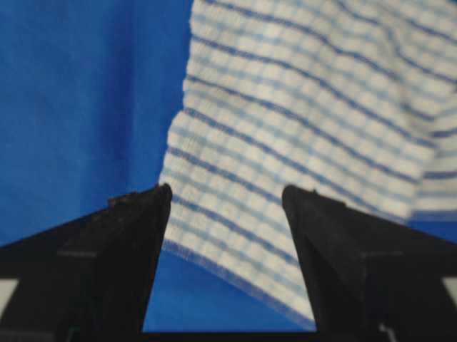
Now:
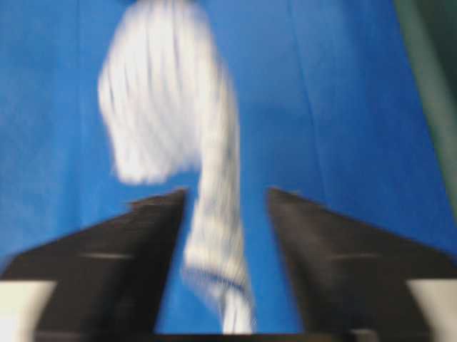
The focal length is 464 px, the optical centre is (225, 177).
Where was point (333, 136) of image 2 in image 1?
out of view
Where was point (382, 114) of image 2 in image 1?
out of view
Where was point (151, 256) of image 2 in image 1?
on the gripper
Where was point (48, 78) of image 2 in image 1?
out of view
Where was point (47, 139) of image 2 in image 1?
out of view
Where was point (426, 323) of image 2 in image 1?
on the gripper
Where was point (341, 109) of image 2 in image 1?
out of view
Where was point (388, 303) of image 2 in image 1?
on the gripper
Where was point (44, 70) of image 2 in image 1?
out of view
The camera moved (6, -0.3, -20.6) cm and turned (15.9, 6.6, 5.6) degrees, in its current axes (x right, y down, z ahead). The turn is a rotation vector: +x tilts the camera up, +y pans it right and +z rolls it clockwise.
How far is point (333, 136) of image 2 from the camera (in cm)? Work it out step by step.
In image 1: out of view, so can't triangulate
Estimated depth ≈ 57.5 cm
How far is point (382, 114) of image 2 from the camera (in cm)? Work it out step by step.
In image 1: out of view, so can't triangulate
Estimated depth ≈ 59.6 cm
